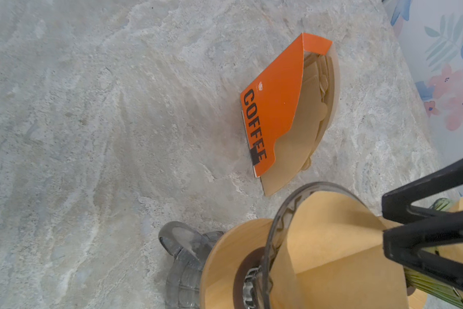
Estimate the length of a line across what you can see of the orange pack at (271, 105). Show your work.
Physical size: about 11.6 cm
Edge pixels: (243, 91), (324, 131)
Apparent size = sqrt((324 - 243)^2 + (131 - 91)^2) = 90 px
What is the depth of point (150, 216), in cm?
25.9
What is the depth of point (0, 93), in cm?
22.5
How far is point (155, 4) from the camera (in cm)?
32.1
